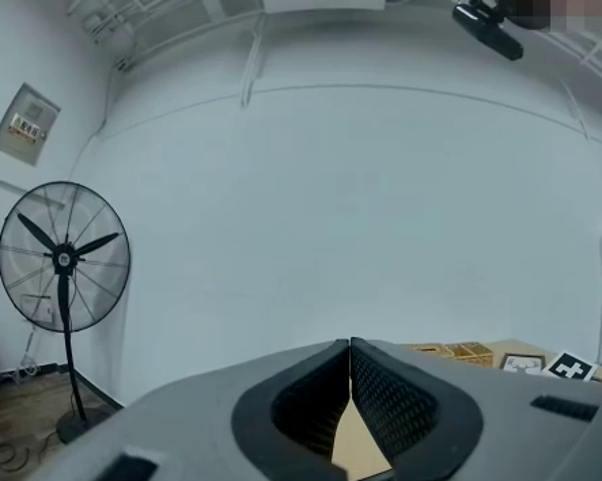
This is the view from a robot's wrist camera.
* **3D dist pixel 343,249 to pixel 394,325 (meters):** 0.380
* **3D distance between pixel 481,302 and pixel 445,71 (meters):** 1.442
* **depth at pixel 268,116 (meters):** 1.060
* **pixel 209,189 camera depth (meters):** 1.049
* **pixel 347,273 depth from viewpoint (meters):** 0.818
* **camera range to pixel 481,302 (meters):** 0.656
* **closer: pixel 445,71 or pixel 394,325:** pixel 394,325
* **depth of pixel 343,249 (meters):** 0.840
